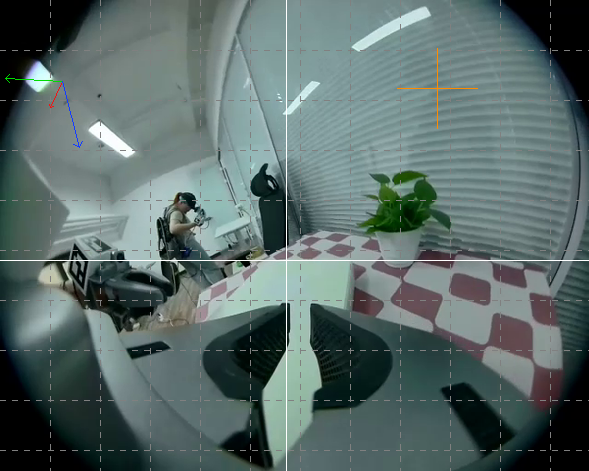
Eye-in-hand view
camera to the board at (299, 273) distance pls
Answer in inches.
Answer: Relative to the camera, the board at (299, 273) sits at a depth of 11.3 inches.
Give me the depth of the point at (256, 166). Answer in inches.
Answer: The z-distance from the camera to the point at (256, 166) is 45.0 inches.
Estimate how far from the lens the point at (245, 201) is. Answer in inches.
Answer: The z-distance from the camera to the point at (245, 201) is 81.4 inches.
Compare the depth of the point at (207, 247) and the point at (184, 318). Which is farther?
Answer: Comparing the point at (207, 247) with the point at (184, 318), the object at greater depth is the point at (207, 247).
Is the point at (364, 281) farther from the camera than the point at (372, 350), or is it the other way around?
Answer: Seen from the camera, of the point at (364, 281) and the point at (372, 350) the further one is the point at (364, 281).
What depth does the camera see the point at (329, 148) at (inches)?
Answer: From where the picture was taken, the point at (329, 148) is about 18.9 inches away.
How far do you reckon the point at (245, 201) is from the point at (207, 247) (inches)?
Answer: The point at (245, 201) and the point at (207, 247) are 81.5 inches apart.
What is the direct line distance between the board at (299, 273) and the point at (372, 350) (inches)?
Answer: The direct distance between the board at (299, 273) and the point at (372, 350) works out to 9.4 inches.
